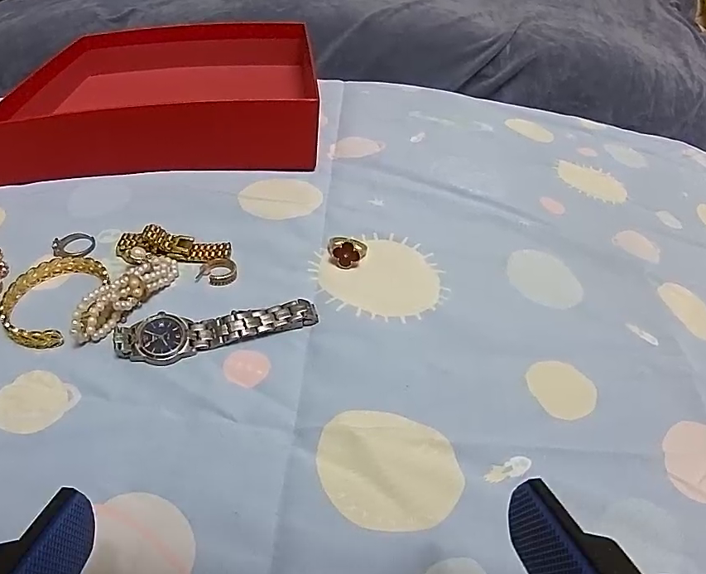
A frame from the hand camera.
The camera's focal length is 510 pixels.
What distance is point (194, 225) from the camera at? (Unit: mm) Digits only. 273
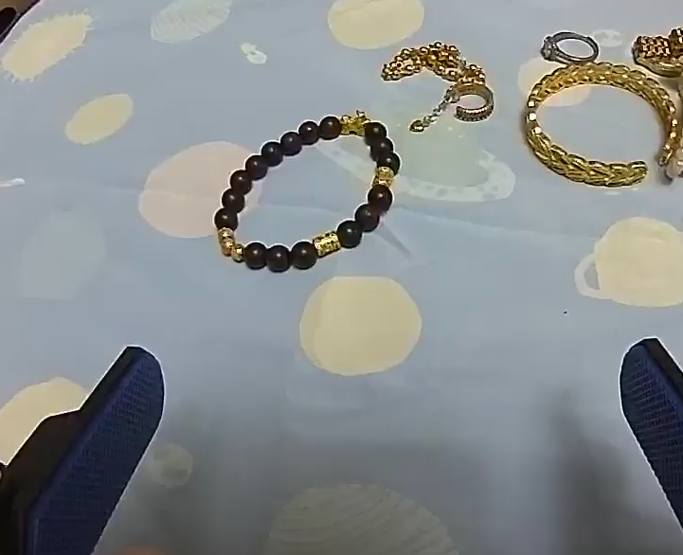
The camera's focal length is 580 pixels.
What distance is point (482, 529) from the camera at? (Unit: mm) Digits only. 133
